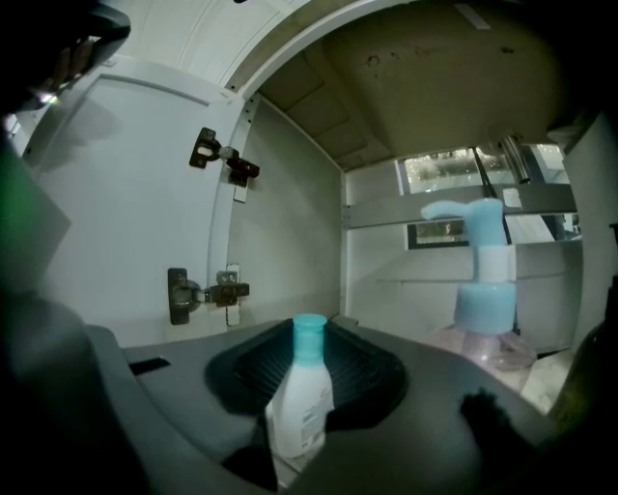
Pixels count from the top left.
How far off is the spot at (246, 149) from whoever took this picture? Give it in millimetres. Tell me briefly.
It's about 207 mm away.
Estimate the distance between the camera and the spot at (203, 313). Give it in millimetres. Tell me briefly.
That's 139 mm.
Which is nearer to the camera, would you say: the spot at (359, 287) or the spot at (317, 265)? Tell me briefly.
That would be the spot at (317, 265).
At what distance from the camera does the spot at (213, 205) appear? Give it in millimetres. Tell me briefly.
154 mm from the camera.
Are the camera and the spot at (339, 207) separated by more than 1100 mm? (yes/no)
No.
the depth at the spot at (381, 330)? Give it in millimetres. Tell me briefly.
That's 414 mm.
